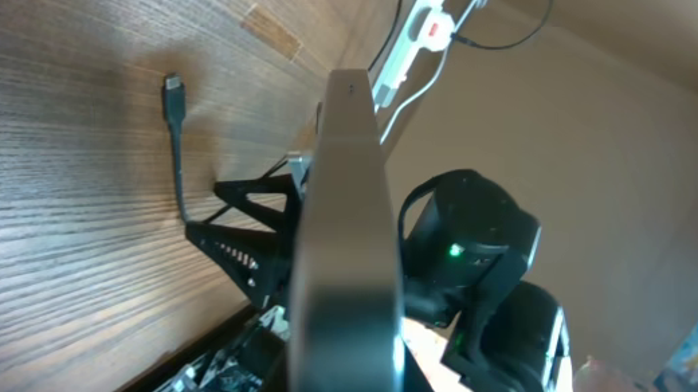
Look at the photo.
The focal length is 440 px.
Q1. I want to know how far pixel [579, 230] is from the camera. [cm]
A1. Around 99 cm.

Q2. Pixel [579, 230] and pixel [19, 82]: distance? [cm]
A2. Roughly 106 cm in a straight line.

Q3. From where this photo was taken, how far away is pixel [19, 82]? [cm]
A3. 16 cm or so.

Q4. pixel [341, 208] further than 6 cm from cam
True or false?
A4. true

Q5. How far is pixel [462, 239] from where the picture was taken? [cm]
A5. Pixel [462, 239] sits about 25 cm away.

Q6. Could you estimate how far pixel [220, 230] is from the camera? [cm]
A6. Estimated at 31 cm.

